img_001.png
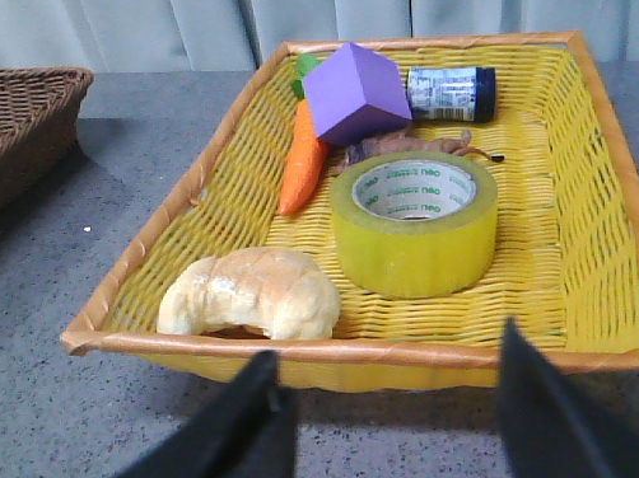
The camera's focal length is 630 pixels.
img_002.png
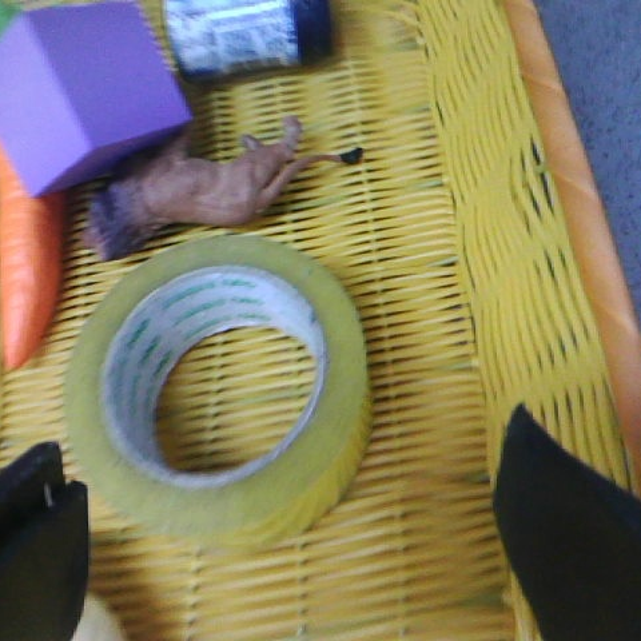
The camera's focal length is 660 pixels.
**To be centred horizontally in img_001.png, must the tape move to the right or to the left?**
left

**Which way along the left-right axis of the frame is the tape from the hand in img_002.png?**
left

